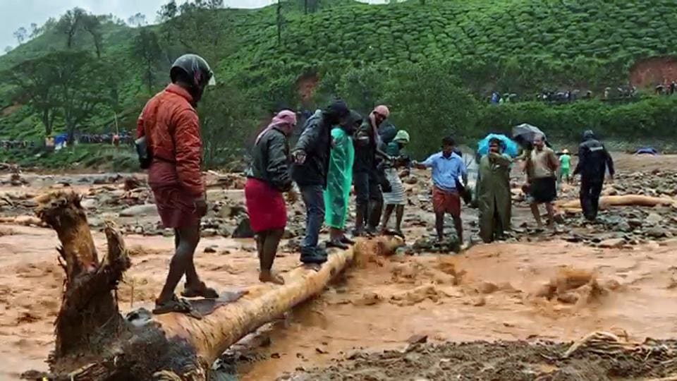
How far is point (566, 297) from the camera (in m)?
7.332
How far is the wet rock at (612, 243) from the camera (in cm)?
1057.8
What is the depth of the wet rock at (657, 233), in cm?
1183.6
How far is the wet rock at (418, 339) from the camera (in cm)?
590.6
